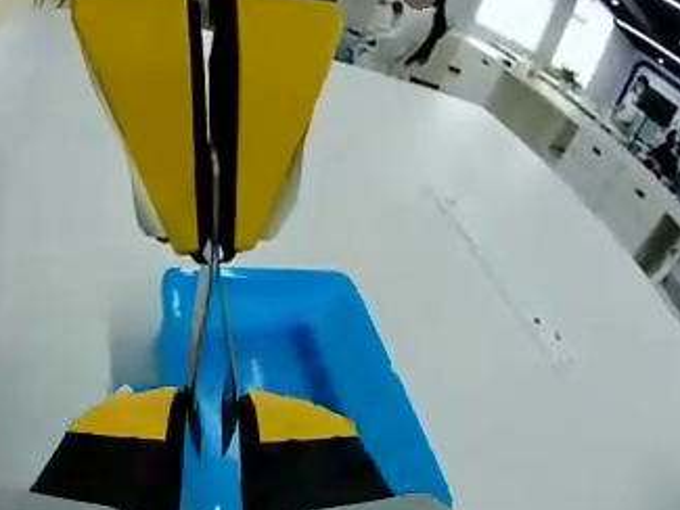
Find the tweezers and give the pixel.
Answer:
(204,325)

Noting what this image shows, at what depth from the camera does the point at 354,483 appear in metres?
0.073

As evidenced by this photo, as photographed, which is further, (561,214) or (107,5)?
(561,214)

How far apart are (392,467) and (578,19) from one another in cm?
657.5

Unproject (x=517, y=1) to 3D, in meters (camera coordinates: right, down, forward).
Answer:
(2.365, -2.860, 4.437)

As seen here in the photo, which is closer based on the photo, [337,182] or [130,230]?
[130,230]

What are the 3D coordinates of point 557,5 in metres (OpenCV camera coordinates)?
(3.148, -3.040, 4.722)

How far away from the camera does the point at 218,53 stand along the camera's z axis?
0.075 m

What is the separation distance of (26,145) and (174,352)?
25.2 centimetres

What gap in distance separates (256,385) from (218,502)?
80 mm

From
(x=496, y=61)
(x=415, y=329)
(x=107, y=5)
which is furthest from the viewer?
(x=496, y=61)

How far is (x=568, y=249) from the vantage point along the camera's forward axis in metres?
0.676

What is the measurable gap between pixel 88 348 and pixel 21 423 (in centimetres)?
6.3

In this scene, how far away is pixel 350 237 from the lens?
42.3 cm

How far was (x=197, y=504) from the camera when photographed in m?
0.179

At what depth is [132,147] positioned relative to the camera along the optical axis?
2.59 inches

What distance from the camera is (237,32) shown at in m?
0.072

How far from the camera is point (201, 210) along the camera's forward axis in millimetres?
72
